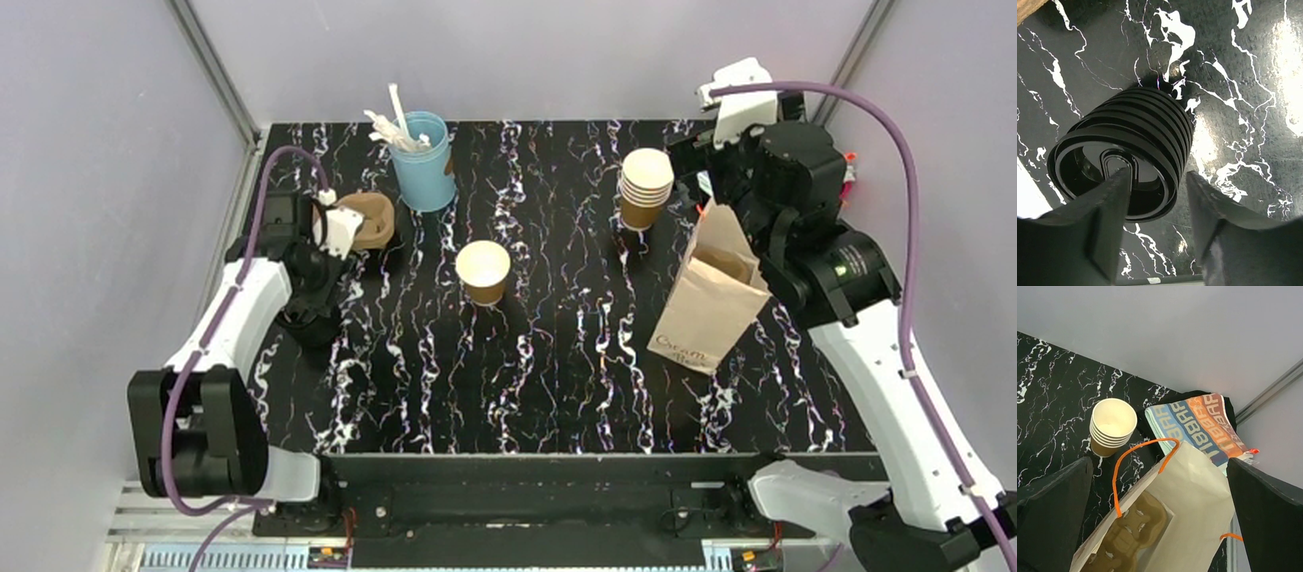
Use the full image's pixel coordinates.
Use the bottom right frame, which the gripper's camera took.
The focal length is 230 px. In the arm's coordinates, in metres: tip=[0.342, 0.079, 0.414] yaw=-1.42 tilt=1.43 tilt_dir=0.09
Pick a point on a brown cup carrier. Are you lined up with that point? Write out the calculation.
Brown cup carrier: pixel (1129, 530)
Spot straight below the gripper: (1120, 506)
Error right in the picture ≈ 0.071 m
Error up in the picture ≈ 0.015 m, after correcting for the viewing angle (in raw pixels, the point is below the landing spot)
Picture right, in the arm's axes = (cos(yaw), sin(yaw)) = (cos(-1.42), sin(-1.42)) = (0.150, -0.989)
Picture up, in the arm's axes = (-sin(yaw), cos(yaw)) = (0.989, 0.150)
Move = error right × picture right + error up × picture up = 0.071 × (0.150, -0.989) + 0.015 × (0.989, 0.150) = (0.025, -0.068) m
New position = tip + move = (0.342, 0.079) + (0.025, -0.068) = (0.367, 0.011) m
Length of the move = √(0.025² + (-0.068)²) = 0.072 m
Lined up (within 0.02 m)? 0.072 ≥ 0.02, so no
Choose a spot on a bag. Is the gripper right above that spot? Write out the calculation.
Bag: pixel (1198, 503)
Spot straight below the gripper: (1120, 506)
Error right in the picture ≈ 0.156 m
Error up in the picture ≈ 0.043 m
Picture right, in the arm's axes = (cos(yaw), sin(yaw)) = (cos(-1.42), sin(-1.42)) = (0.150, -0.989)
Picture up, in the arm's axes = (-sin(yaw), cos(yaw)) = (0.989, 0.150)
Move = error right × picture right + error up × picture up = 0.156 × (0.150, -0.989) + 0.043 × (0.989, 0.150) = (0.066, -0.148) m
New position = tip + move = (0.342, 0.079) + (0.066, -0.148) = (0.408, -0.069) m
Length of the move = √(0.066² + (-0.148)²) = 0.162 m
Lined up (within 0.02 m)? 0.162 ≥ 0.02, so no
